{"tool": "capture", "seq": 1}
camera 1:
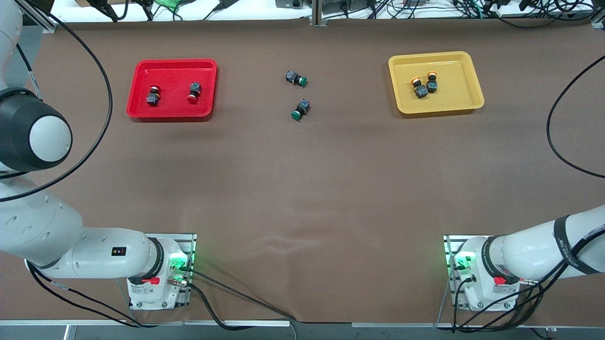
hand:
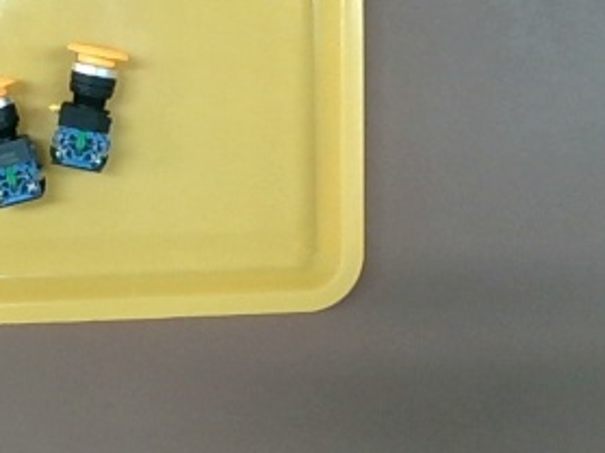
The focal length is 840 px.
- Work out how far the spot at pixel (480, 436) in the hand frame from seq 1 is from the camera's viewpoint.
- 628 millimetres
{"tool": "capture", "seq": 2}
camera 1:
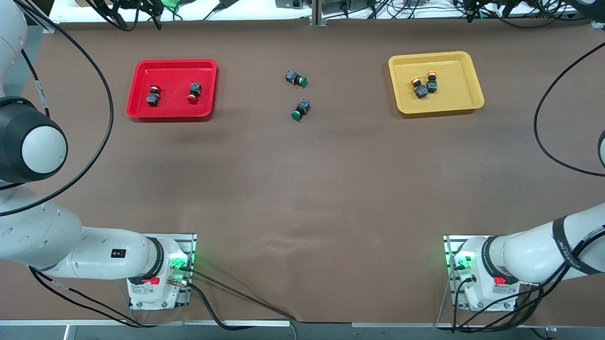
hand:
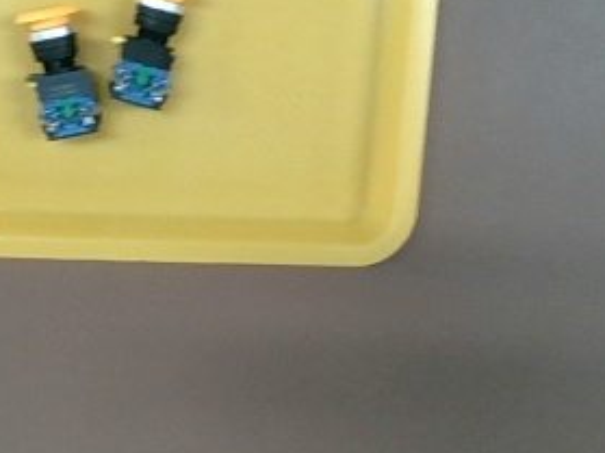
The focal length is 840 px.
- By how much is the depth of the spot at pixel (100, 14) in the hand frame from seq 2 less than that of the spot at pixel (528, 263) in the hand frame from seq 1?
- 99 millimetres
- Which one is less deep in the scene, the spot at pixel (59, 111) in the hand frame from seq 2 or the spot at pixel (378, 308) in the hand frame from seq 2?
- the spot at pixel (59, 111) in the hand frame from seq 2
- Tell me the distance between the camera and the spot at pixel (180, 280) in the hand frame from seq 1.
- 563 millimetres
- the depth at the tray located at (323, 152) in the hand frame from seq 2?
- 569 millimetres
